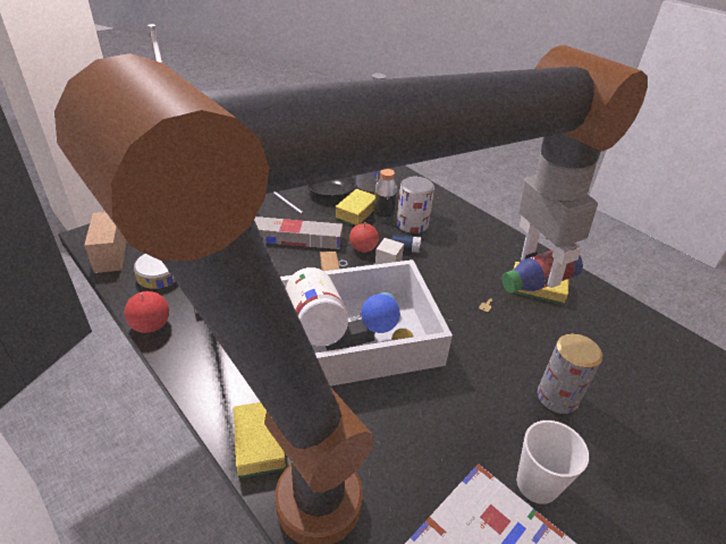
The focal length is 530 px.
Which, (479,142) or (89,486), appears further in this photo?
(89,486)

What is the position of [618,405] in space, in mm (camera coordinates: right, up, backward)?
(417, -217, -864)

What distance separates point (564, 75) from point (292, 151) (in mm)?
330

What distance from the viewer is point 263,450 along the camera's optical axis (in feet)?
2.415

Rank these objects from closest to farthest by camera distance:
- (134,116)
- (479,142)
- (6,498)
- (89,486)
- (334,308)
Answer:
(134,116), (479,142), (334,308), (6,498), (89,486)

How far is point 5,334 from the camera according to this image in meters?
1.587

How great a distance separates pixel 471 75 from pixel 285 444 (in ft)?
1.373

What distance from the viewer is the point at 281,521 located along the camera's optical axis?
67.1 cm

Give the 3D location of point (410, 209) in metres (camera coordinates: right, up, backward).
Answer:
(0.103, 0.138, -1.158)

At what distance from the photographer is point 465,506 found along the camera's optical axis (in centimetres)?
66.5

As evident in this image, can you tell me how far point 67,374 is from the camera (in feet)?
5.800

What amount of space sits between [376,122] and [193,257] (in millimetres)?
153

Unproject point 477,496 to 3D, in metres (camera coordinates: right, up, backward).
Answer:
(0.145, -0.287, -0.674)

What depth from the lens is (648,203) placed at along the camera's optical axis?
2.498 m

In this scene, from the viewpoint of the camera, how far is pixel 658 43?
7.221 feet

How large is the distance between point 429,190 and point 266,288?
81.3cm

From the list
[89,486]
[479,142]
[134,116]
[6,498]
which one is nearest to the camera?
[134,116]

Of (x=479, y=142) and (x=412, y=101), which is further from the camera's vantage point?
(x=479, y=142)

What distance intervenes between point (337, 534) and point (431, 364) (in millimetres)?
328

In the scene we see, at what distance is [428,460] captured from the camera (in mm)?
771

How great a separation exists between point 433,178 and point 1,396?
2.146 m

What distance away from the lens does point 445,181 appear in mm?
2861

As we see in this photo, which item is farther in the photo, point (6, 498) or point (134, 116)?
point (6, 498)
